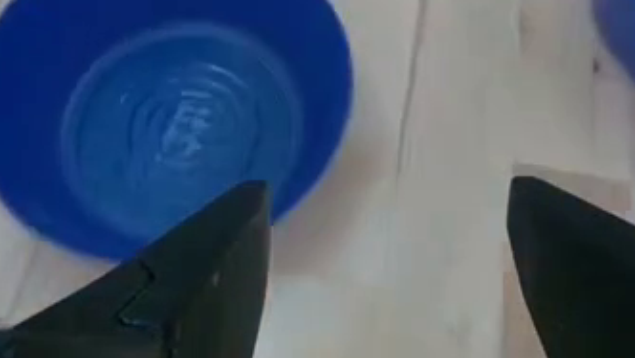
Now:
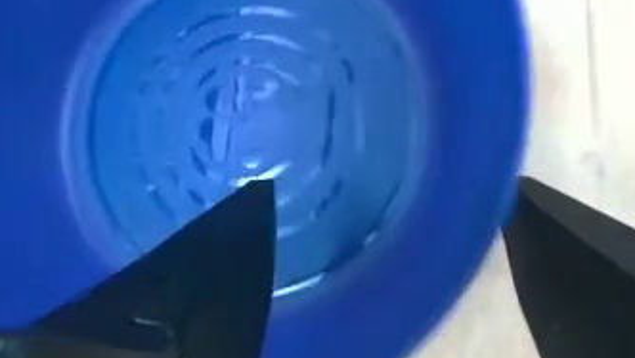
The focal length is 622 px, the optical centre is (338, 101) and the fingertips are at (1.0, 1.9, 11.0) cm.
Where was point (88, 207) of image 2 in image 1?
[72, 172]
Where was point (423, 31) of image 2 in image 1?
[304, 96]
